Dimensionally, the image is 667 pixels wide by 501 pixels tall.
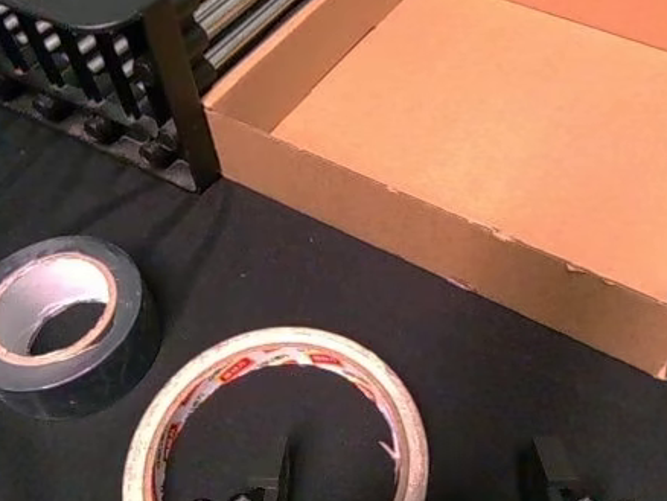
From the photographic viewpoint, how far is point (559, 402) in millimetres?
197

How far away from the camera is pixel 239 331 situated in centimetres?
22.3

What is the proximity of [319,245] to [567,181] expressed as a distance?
4.43 inches

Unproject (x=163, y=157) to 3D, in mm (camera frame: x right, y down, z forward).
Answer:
(-72, -40, 267)

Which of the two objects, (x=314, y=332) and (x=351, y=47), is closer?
(x=314, y=332)

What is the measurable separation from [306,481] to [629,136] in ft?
0.697

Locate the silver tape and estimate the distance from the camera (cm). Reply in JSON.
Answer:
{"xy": [52, 323], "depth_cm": 22.9}

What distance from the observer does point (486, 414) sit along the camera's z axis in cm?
19.6

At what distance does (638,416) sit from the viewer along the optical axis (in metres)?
0.191

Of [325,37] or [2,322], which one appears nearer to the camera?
[2,322]

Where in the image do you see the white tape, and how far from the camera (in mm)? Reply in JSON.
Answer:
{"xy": [410, 468], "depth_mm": 182}

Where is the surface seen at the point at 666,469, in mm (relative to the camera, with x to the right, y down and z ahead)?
(107, 70, 180)

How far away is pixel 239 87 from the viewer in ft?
0.832

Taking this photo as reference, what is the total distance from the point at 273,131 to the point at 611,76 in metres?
0.175

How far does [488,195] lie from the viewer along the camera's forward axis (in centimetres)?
25.4

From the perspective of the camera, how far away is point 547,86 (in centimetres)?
29.8

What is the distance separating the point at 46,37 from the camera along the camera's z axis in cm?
32.6

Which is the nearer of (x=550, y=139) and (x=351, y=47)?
(x=550, y=139)

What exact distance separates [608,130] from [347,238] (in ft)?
0.453

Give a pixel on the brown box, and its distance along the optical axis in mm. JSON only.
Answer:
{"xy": [538, 130], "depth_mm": 278}
